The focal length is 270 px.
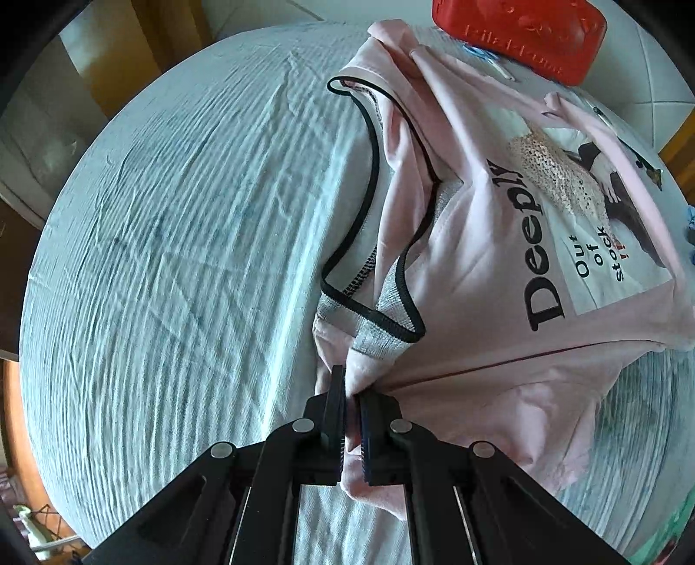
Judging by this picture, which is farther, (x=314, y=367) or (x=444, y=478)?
(x=314, y=367)

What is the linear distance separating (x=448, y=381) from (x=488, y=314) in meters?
0.046

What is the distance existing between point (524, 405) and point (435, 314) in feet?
0.264

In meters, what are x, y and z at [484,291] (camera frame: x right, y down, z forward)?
(0.079, -0.002, 0.141)

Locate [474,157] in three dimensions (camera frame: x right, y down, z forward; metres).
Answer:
(0.098, -0.107, 0.170)

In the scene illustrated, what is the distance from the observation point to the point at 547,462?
0.105m

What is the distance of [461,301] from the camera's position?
13.7 centimetres

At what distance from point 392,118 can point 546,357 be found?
7.95 inches

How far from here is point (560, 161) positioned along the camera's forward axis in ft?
0.592

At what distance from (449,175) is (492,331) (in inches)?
4.45

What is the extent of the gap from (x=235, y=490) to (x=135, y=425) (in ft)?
0.513

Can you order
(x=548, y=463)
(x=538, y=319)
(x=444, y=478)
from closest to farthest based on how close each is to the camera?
(x=444, y=478) < (x=548, y=463) < (x=538, y=319)

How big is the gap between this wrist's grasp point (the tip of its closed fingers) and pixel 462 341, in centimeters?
6.2

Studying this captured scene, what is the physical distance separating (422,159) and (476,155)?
0.162 ft

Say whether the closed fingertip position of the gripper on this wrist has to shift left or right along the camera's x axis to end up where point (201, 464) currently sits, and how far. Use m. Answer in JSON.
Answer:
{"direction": "left", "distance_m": 0.041}

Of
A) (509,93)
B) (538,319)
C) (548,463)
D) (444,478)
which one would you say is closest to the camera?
(444,478)

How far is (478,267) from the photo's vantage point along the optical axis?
0.470ft

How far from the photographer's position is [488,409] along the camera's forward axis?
0.413 feet

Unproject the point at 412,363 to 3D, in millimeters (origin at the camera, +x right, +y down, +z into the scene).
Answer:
(32, 34, 127)

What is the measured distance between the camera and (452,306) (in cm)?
13.6

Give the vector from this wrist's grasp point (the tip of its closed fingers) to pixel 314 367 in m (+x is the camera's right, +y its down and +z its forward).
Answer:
(-0.020, 0.008, 0.022)

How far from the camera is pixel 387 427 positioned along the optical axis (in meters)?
0.077

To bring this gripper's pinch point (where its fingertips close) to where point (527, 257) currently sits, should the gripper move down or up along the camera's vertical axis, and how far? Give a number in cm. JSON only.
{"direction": "up", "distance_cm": 6.1}

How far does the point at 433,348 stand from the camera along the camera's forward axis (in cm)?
12.9

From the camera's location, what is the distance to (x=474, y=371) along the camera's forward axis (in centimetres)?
13.1

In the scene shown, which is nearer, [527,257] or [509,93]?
[527,257]
